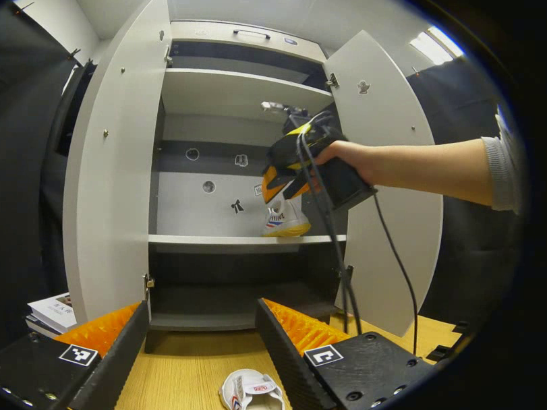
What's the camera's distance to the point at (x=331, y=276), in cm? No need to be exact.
51

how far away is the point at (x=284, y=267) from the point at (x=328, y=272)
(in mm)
169

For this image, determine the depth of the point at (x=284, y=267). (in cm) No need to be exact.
65

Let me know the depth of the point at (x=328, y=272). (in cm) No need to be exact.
53

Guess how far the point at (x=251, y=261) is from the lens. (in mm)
608

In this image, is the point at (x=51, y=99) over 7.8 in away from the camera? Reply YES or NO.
YES

